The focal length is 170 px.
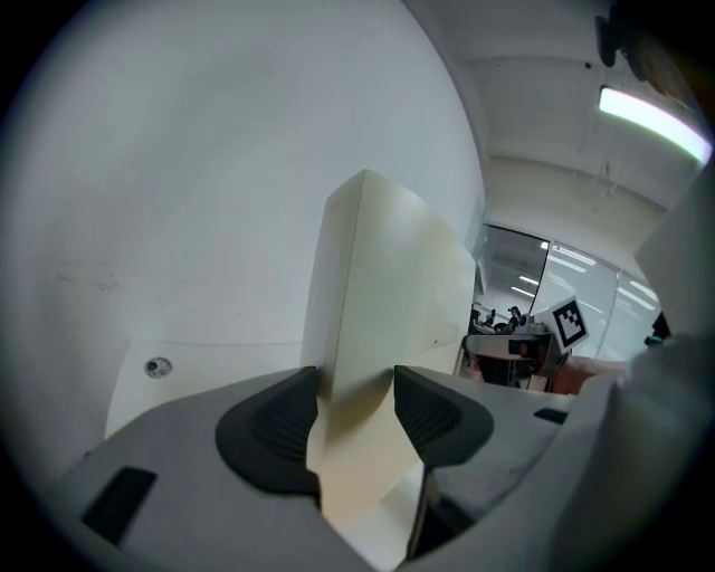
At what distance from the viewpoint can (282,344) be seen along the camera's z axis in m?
0.54

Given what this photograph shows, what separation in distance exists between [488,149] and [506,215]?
1067 mm

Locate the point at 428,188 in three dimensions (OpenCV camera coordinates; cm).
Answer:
(37.6, -52.6, 79.6)

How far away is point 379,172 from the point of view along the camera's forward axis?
55.2 centimetres

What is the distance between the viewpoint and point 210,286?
34.2cm

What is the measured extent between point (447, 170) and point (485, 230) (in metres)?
1.61

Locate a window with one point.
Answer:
[515, 275]

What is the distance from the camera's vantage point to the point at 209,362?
0.36 m

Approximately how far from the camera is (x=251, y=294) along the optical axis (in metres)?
0.42

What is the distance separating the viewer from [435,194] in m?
0.86

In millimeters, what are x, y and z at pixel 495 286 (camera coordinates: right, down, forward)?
(5673, 32, 5869)

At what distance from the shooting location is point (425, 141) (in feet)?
2.11

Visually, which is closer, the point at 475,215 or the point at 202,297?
the point at 202,297

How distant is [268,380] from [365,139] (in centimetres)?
66.9

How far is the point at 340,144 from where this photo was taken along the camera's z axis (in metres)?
0.42

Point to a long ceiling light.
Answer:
(654, 120)

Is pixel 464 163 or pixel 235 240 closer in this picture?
pixel 235 240

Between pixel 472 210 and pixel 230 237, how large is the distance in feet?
6.39

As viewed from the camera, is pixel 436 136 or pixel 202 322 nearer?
pixel 202 322
